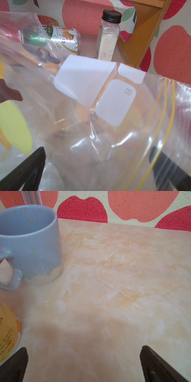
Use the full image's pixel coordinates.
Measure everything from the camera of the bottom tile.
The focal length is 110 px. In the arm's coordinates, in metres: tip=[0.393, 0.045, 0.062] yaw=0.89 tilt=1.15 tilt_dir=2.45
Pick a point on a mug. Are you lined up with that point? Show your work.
Mug: pixel (28, 243)
Where the gripper would land if lowered straight down: (81, 361)
Error right in the picture: about -0.063 m
Error up in the picture: about 0.103 m
Picture right, in the arm's axes = (cos(yaw), sin(yaw)) = (cos(0.89), sin(0.89)) = (0.629, 0.777)
Picture up, in the arm's axes = (-sin(yaw), cos(yaw)) = (-0.777, 0.629)
Move = error right * picture right + error up * picture up = -0.063 * (0.629, 0.777) + 0.103 * (-0.777, 0.629) = (-0.120, 0.016) m
Goal = tip + move = (0.393, 0.045) + (-0.120, 0.016) = (0.273, 0.061) m
Distance to move = sqrt((-0.120)^2 + 0.016^2) = 0.121 m
Lined up (within 0.02 m)? 0.121 >= 0.02, so no
